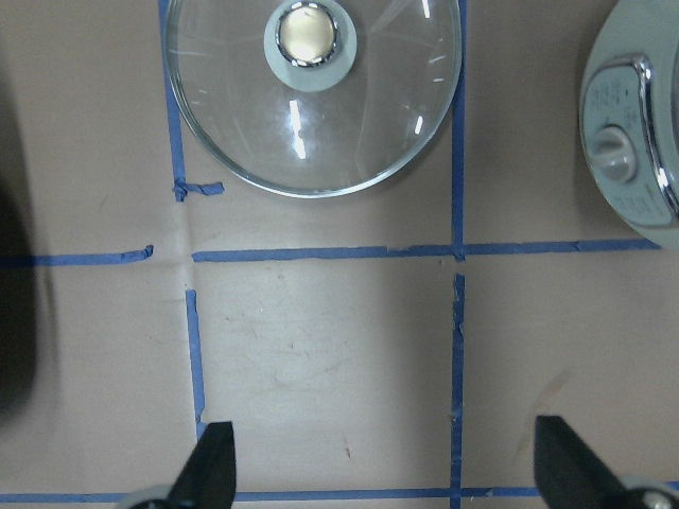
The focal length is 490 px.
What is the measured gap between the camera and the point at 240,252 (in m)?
0.432

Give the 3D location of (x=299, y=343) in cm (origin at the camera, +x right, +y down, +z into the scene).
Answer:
(-4.0, 8.1, 44.7)

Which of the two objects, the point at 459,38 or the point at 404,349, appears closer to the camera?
the point at 459,38

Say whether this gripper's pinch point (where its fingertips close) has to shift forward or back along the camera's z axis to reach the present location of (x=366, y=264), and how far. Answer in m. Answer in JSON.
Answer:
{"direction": "forward", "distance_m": 0.272}

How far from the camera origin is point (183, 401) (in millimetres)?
458

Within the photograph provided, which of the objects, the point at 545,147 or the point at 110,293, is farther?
the point at 110,293

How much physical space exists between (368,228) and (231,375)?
0.609 feet

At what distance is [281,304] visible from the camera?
440 millimetres

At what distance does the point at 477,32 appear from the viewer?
0.398 meters

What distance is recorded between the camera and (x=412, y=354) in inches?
17.60

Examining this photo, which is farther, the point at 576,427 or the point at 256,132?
the point at 576,427

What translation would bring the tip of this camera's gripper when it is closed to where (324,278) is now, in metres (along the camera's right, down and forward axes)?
(-0.030, -0.036, 0.275)

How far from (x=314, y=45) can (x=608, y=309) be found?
13.26 inches

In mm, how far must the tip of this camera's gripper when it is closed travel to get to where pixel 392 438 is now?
325

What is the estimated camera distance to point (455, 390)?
45.3 cm

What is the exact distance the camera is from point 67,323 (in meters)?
0.447

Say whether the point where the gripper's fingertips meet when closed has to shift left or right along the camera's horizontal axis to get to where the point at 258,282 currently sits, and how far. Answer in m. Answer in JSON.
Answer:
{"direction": "left", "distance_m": 0.088}

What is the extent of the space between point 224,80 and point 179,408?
0.983 feet

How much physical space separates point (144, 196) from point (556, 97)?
35.8 centimetres

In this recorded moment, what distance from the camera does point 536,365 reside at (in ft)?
1.467

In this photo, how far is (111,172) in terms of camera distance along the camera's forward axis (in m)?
0.422

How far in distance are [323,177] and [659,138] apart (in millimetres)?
244

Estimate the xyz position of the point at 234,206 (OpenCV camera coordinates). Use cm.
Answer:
(-9.5, -4.1, 42.6)

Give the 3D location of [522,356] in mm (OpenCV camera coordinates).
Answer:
(162, 94, 446)

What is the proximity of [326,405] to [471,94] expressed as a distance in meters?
0.304
